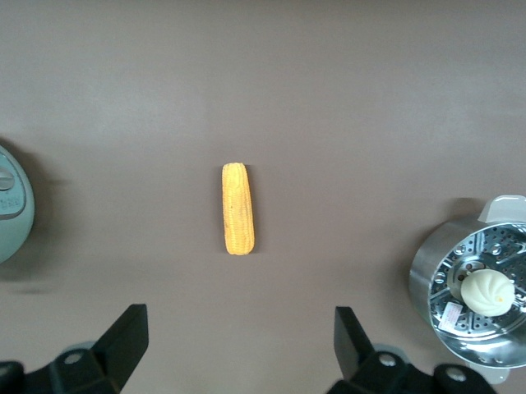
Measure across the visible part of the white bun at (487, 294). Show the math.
Real size ~ 7.9 cm
Edges: (487, 269), (487, 317)
Apparent size = 317 - 269 = 48 px
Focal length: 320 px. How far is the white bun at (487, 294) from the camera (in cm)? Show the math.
Distance = focal length * real size / apparent size = 320 * 7.9 / 48 = 52.7 cm
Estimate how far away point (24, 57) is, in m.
0.54
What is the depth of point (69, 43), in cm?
53.1
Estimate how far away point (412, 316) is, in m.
0.58
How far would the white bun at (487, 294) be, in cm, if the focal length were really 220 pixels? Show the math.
Distance = focal length * real size / apparent size = 220 * 7.9 / 48 = 36.2 cm
